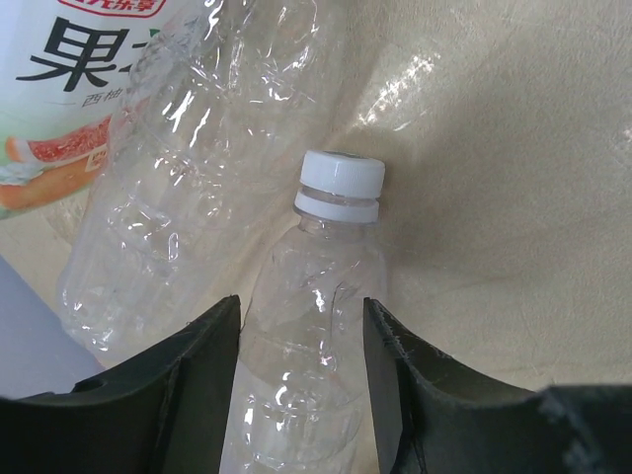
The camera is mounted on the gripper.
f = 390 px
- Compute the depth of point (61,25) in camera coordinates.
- About 10.4 centimetres
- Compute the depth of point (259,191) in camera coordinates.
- About 16.7 centimetres
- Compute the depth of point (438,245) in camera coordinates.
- About 15.4 centimetres
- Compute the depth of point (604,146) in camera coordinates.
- About 11.5 centimetres
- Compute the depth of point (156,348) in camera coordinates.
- About 9.4 centimetres
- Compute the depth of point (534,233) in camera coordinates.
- About 13.5 centimetres
